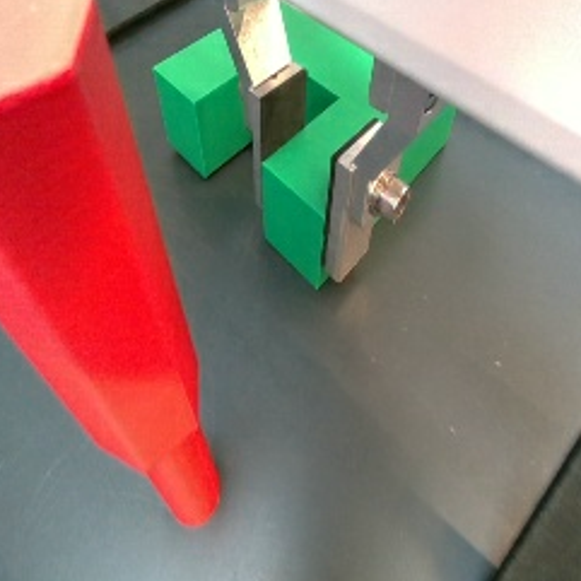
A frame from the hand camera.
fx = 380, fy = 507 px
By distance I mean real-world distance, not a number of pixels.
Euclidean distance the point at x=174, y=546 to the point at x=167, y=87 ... 0.14 m.
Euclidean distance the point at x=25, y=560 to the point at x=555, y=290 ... 0.19 m.
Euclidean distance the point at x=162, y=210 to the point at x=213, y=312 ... 0.05 m.
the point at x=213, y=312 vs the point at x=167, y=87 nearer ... The point at x=213, y=312.
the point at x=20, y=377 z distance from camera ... 0.13 m.
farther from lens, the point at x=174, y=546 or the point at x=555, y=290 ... The point at x=555, y=290.
